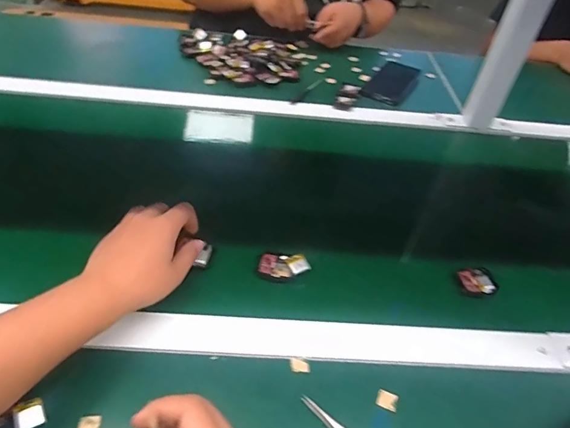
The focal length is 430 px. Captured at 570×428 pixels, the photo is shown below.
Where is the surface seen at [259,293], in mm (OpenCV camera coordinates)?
(-34, 105, 563)

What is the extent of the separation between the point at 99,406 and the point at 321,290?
11.64 inches

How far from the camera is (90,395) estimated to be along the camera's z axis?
1.194 feet

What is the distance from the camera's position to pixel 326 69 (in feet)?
2.884

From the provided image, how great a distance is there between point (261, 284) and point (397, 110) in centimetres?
42.7

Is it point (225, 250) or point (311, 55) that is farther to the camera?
point (311, 55)

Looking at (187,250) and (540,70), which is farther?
(540,70)

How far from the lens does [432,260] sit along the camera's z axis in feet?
1.709

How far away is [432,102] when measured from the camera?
828 mm

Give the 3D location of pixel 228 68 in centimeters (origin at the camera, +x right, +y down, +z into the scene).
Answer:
(-10.7, -27.6, 80.9)

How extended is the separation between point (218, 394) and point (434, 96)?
704mm

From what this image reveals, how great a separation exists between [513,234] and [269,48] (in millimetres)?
590

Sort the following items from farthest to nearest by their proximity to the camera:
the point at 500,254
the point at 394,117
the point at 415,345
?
the point at 394,117
the point at 500,254
the point at 415,345

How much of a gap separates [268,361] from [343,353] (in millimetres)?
75

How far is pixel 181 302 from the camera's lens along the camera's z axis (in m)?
0.539

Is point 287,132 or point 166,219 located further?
point 287,132

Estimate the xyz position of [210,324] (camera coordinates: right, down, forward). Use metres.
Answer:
(-0.075, 0.110, 0.426)

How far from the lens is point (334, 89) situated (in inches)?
31.91

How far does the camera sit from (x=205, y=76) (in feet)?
2.614

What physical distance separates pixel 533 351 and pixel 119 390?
0.404 meters

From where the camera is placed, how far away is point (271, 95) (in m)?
0.763

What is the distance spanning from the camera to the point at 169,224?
42.6 cm

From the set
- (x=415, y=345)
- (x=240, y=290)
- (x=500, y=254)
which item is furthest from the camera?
(x=500, y=254)
